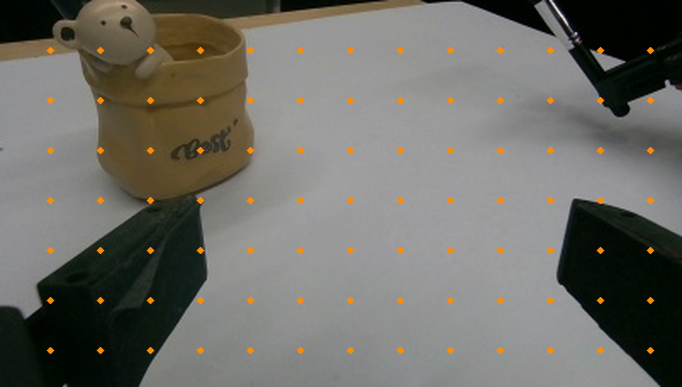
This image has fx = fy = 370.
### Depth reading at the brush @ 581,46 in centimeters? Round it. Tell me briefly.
Close to 29 cm.

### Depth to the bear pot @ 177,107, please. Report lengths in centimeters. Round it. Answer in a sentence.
That's 17 cm.

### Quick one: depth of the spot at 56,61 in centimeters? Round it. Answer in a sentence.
I'd estimate 31 cm.

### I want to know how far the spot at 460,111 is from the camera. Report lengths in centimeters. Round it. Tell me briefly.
32 cm or so.

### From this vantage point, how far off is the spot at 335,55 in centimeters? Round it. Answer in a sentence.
It's about 39 cm away.

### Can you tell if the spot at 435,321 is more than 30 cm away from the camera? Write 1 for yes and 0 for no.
0

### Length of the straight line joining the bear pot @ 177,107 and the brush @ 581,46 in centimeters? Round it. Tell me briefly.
Somewhere around 30 cm.

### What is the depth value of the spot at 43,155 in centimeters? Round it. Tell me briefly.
Looks like 22 cm.

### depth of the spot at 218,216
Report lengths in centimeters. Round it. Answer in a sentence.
It's 20 cm away.

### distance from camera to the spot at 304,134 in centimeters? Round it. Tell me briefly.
Maybe 27 cm.

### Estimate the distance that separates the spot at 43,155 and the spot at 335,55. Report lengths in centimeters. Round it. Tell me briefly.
Somewhere around 27 cm.

